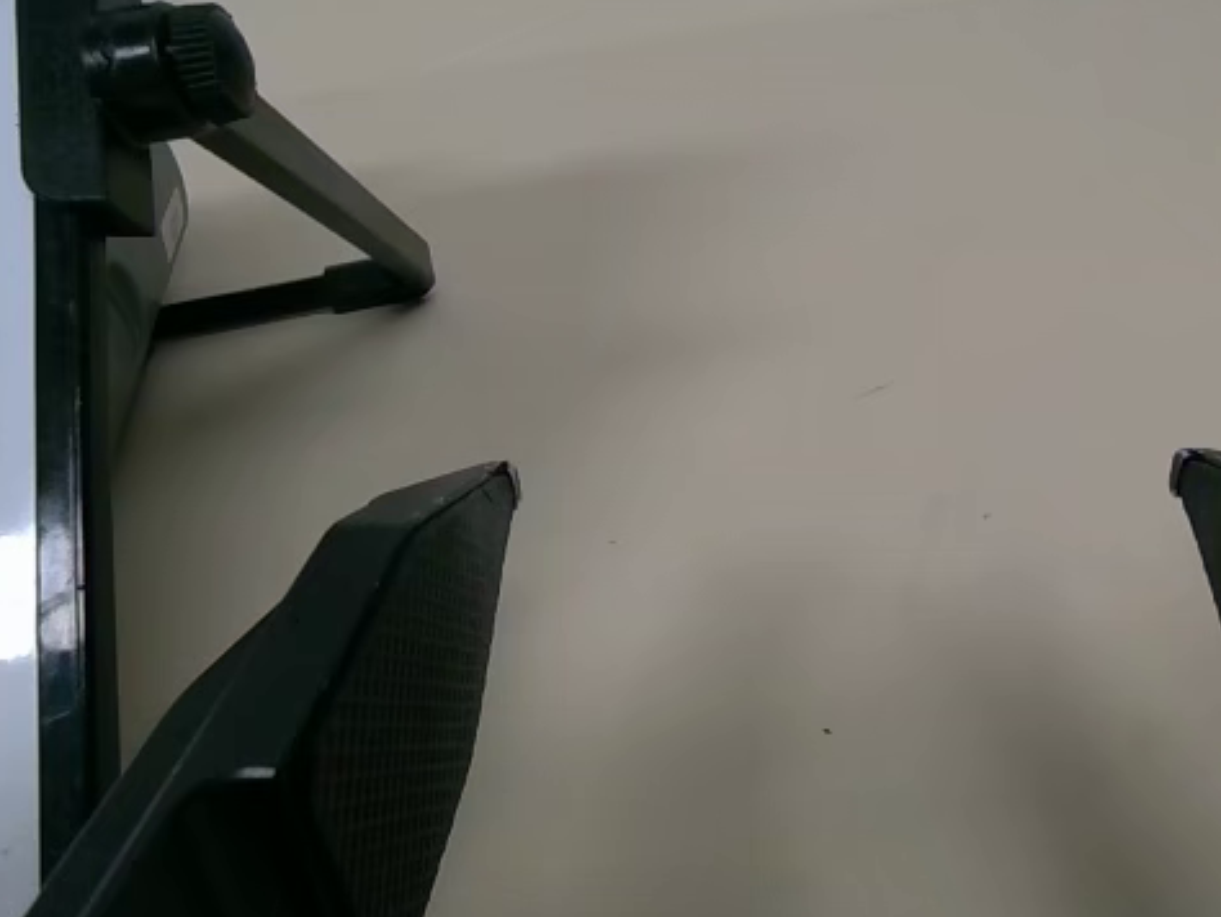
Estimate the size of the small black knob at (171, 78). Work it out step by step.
True size: about 1.4 cm
Opposite edges: (157, 2), (182, 134)
Apparent size = sqrt((182 - 157)^2 + (134 - 2)^2) = 134 px
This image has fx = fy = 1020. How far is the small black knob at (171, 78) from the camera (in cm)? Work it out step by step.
Depth = focal length * true size / apparent size = 1020 * 1.4 / 134 = 10.7 cm
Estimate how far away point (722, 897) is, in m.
0.114
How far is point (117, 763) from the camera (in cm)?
9.9
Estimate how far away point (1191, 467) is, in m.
0.101
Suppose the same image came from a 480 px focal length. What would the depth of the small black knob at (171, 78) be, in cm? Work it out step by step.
Depth = focal length * true size / apparent size = 480 * 1.4 / 134 = 5.0 cm
